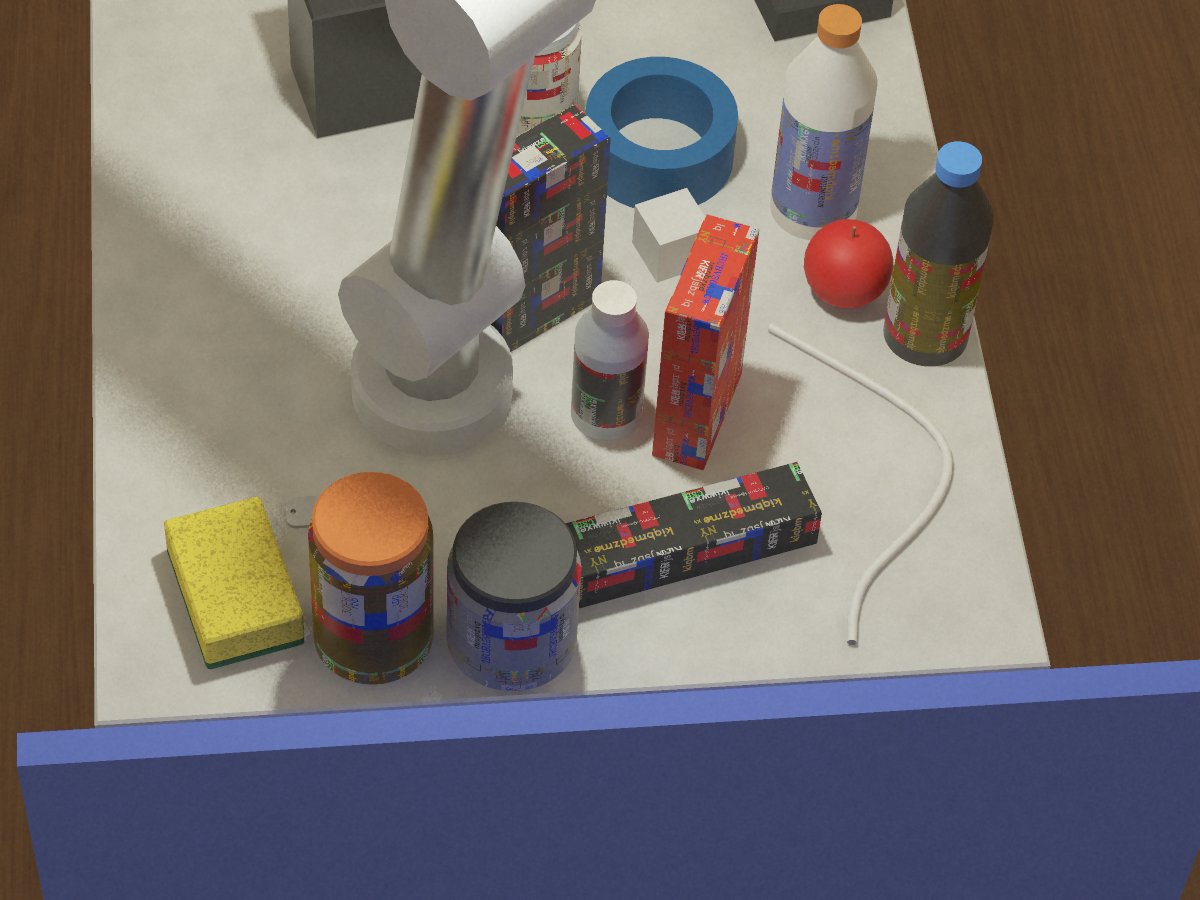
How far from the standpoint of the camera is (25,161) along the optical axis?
361.7 centimetres

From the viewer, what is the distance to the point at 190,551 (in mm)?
2125

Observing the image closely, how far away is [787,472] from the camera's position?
85.82 inches

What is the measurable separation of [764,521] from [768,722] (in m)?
0.484

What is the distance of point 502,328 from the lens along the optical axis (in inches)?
88.62

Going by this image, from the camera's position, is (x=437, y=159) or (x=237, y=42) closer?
(x=437, y=159)

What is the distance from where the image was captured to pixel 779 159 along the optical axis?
2.318 metres

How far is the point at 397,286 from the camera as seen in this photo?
2.109m

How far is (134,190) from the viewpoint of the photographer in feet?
7.736

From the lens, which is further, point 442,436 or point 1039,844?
point 442,436

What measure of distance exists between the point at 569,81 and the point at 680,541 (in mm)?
376

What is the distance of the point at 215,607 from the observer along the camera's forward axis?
2.099 meters

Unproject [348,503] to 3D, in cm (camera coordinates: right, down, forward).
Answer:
(-15.9, 3.4, 202.3)

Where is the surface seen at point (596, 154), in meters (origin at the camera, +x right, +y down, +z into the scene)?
(-0.002, -0.201, 2.177)

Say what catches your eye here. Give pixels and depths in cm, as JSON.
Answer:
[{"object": "bottle", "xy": [824, 127], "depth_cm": 225.9}]

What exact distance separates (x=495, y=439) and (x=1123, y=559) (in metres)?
1.281

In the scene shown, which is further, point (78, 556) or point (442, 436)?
point (78, 556)

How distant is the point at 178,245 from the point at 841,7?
51.1 centimetres
